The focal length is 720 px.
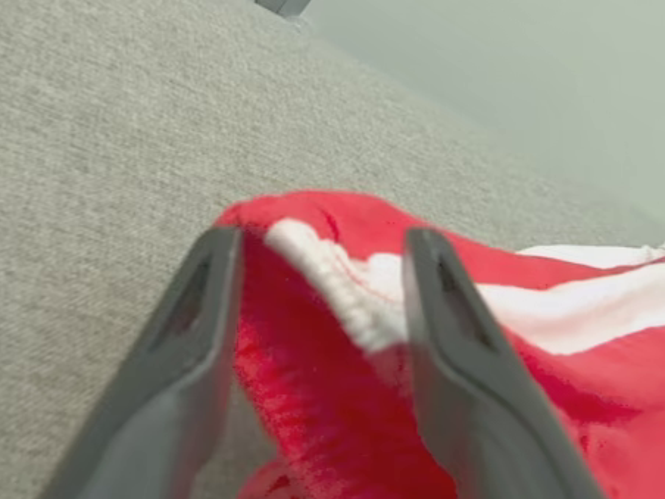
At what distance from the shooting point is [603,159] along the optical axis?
80.5 centimetres

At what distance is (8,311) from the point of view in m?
0.125

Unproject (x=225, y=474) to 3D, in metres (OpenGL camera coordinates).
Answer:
(-0.020, -0.041, -0.133)

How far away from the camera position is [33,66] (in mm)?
167

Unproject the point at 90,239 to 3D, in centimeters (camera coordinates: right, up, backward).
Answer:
(-5.0, 0.2, -14.6)

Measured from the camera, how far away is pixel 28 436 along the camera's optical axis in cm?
11.5

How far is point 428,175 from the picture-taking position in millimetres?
261

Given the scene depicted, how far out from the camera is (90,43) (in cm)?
18.7

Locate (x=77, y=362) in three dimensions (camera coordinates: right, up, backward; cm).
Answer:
(-4.6, -2.0, -12.8)

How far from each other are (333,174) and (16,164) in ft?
0.324

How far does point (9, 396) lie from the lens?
116 millimetres

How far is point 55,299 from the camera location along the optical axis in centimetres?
13.2

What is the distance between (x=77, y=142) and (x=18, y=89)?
0.018 m

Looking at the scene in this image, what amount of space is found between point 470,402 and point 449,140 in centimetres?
23.4

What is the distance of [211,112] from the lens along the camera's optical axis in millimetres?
201
